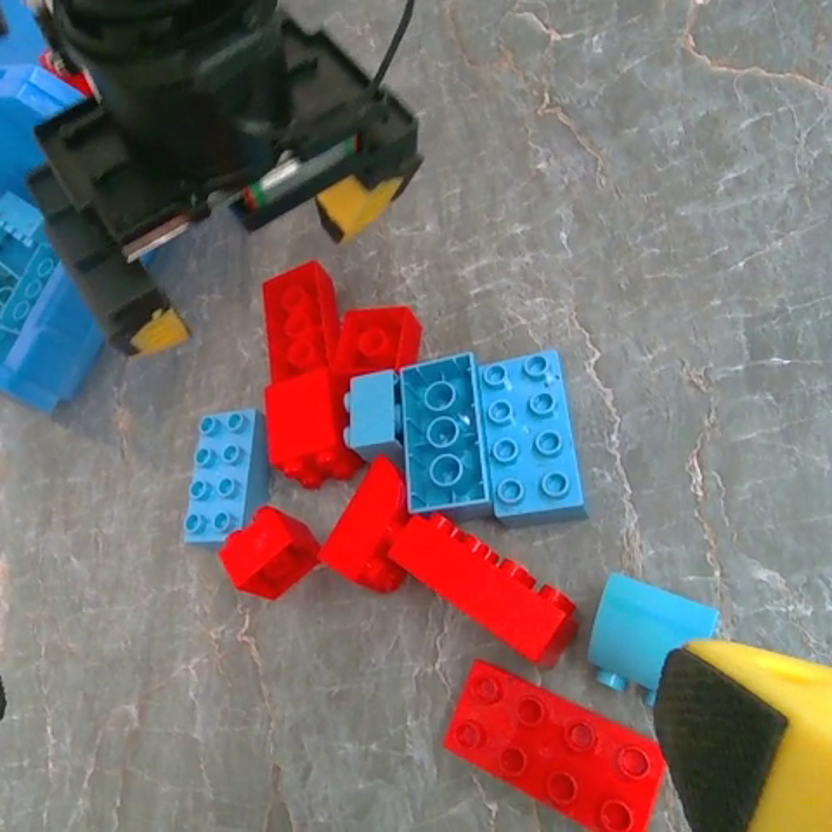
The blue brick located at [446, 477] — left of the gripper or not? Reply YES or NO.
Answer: NO
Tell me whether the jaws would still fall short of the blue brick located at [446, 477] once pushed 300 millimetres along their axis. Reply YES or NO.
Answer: NO
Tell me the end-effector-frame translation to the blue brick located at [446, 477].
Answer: 46 millimetres to the right, 68 millimetres down, 166 millimetres forward
